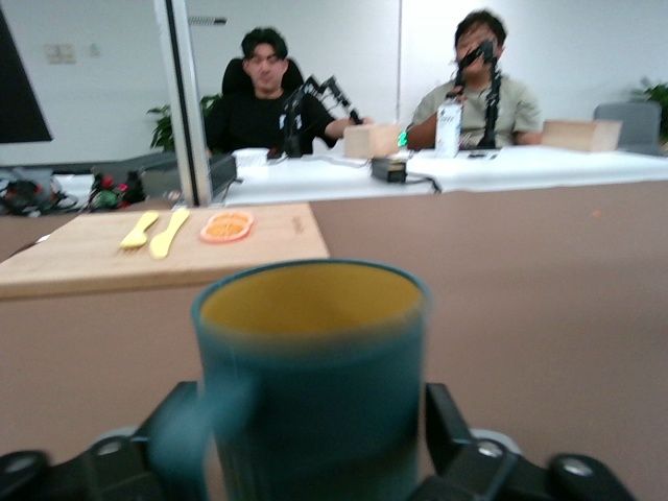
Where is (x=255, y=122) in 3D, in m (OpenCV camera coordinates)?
(-0.314, -0.508, 1.548)

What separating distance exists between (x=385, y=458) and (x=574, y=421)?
0.14 meters

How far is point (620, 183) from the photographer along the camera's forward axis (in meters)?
0.80

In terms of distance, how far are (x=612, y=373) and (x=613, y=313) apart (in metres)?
0.09

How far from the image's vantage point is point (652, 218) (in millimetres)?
567

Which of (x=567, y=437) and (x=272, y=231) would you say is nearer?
(x=567, y=437)

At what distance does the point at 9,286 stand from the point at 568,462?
440 mm

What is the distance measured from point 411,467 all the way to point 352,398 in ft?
0.15

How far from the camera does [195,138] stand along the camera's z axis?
0.61m

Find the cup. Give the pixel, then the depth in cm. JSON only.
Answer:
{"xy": [314, 356], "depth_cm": 10.6}

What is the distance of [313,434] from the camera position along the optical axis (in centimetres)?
11.2

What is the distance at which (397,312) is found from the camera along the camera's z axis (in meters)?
0.15

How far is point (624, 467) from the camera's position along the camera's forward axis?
0.19 metres

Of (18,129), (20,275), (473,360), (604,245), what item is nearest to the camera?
(473,360)

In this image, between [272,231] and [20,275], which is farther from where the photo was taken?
[272,231]

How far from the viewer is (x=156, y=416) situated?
0.405ft

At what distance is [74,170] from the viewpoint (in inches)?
43.00

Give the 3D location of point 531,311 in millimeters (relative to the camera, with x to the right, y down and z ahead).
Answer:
(157, 46, 325)
